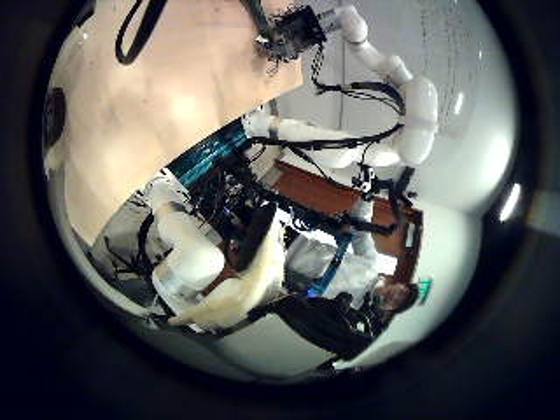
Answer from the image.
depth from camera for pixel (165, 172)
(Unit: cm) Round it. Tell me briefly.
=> Estimated at 31 centimeters.
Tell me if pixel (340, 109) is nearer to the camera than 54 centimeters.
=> no
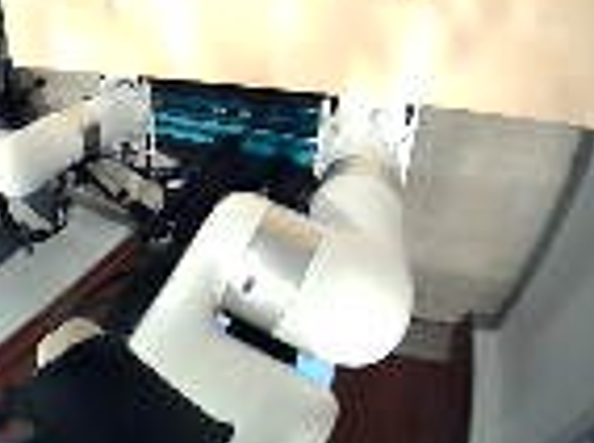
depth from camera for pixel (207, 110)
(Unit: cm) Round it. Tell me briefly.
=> Estimated at 52 centimeters.
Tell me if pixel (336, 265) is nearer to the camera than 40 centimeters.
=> yes
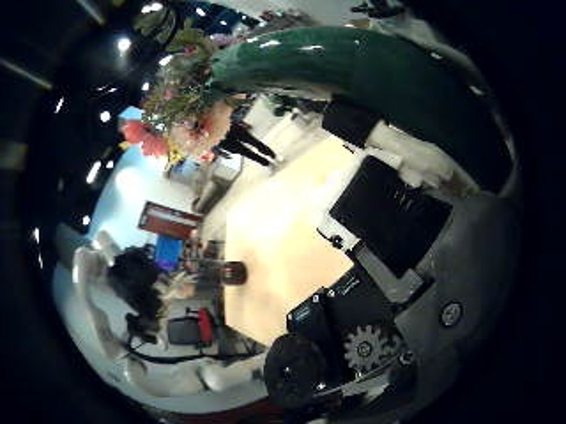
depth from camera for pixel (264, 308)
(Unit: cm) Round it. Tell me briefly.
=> Estimated at 46 centimeters.
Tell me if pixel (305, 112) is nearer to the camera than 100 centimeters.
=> no
